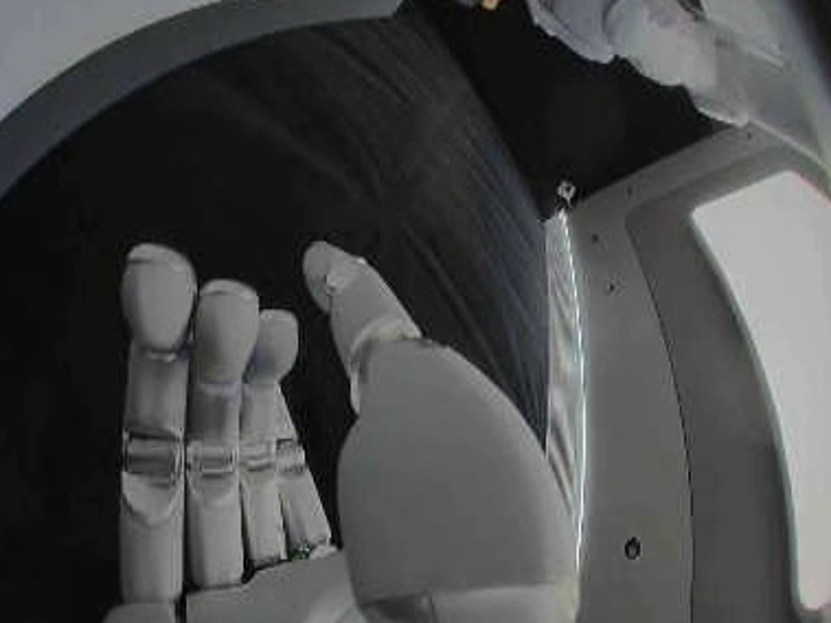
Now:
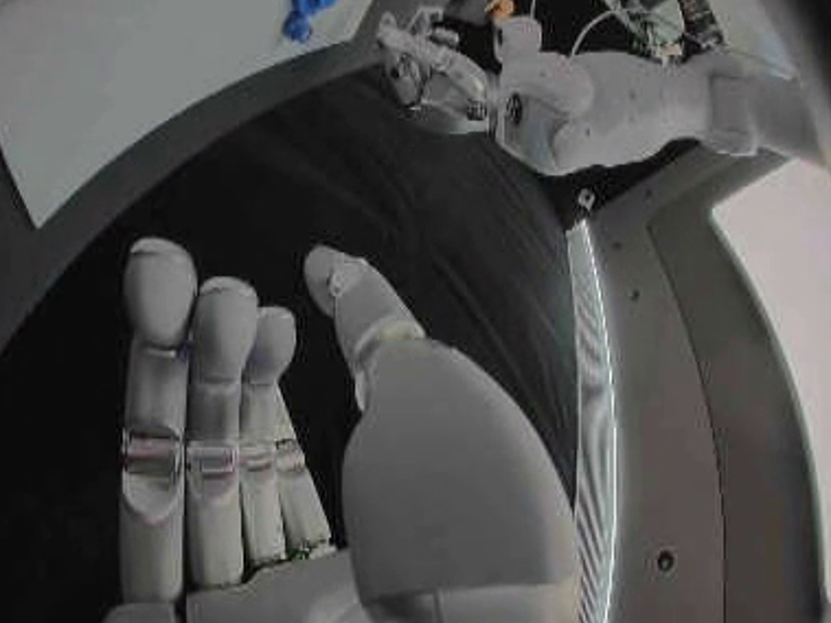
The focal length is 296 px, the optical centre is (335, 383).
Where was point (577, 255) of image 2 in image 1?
[554, 245]
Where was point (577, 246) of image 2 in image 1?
[555, 236]
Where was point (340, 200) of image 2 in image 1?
[311, 166]
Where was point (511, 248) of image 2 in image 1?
[488, 231]
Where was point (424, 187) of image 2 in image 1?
[400, 161]
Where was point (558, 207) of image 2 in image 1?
[537, 195]
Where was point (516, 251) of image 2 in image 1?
[492, 234]
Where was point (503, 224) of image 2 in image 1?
[480, 206]
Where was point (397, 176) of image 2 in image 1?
[373, 147]
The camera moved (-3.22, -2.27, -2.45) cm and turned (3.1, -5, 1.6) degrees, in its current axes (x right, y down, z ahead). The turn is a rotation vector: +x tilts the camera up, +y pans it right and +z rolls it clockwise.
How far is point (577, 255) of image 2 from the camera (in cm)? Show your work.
Match in image 1: (554, 245)
Lens distortion: too large to triangulate
Depth by eye ≈ 211.2 cm
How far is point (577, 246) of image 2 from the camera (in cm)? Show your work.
Match in image 1: (555, 236)
Lens distortion: too large to triangulate
Depth by eye ≈ 215.0 cm
